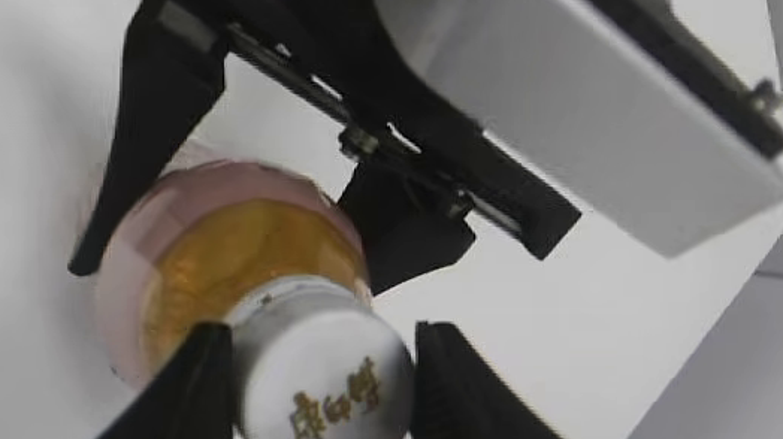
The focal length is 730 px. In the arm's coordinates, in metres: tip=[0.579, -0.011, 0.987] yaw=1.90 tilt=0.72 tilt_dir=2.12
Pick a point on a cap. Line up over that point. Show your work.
Cap: pixel (325, 400)
Spot straight below the gripper: (326, 384)
Offset right in the image ~ -0.003 m
Offset up in the image ~ -0.001 m
Image right, in the arm's axes = (cos(yaw), sin(yaw)) = (cos(1.90), sin(1.90)) = (-0.323, 0.946)
Image up, in the arm's axes = (-sin(yaw), cos(yaw)) = (-0.946, -0.323)
Move = offset right * image right + offset up * image up = -0.003 * (-0.323, 0.946) + (-0.001) * (-0.946, -0.323) = (0.002, -0.003) m
Target = tip + move = (0.579, -0.011) + (0.002, -0.003) = (0.581, -0.014) m
Length of the move = sqrt(0.002**2 + (-0.003)**2) = 0.004 m
Already lined up (within 0.02 m)? 0.004 < 0.02, so yes
